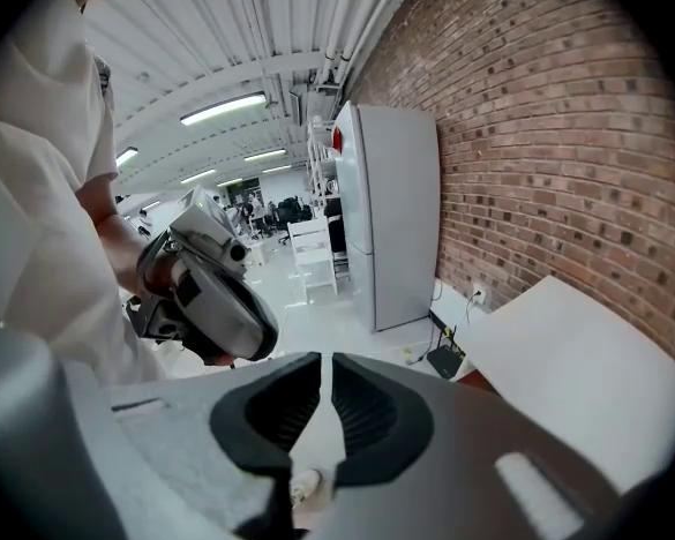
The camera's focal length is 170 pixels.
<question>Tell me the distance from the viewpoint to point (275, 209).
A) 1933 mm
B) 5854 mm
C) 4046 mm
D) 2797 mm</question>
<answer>C) 4046 mm</answer>
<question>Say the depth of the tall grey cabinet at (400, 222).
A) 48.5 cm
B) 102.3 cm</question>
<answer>B) 102.3 cm</answer>
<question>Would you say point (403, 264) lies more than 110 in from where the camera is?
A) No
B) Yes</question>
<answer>A) No</answer>
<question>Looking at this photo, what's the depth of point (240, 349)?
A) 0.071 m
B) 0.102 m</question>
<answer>B) 0.102 m</answer>
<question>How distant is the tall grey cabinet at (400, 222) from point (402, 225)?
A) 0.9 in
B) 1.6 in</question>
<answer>A) 0.9 in</answer>
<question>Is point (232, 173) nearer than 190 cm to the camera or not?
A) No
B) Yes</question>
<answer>A) No</answer>
